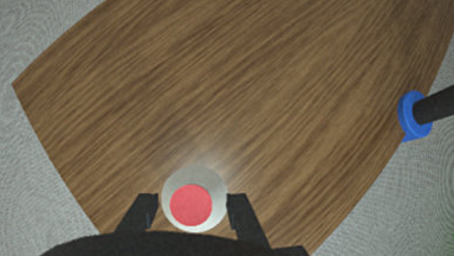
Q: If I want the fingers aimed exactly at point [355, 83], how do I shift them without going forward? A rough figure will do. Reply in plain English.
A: The sideways and vertical offset from the gripper's axis to point [355, 83] is 0.27 m right and 0.09 m up.
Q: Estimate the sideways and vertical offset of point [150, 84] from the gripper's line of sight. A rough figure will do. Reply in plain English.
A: The gripper is lined up with point [150, 84] once it moves 0.07 m left and 0.08 m up.
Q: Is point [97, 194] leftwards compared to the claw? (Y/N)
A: Y
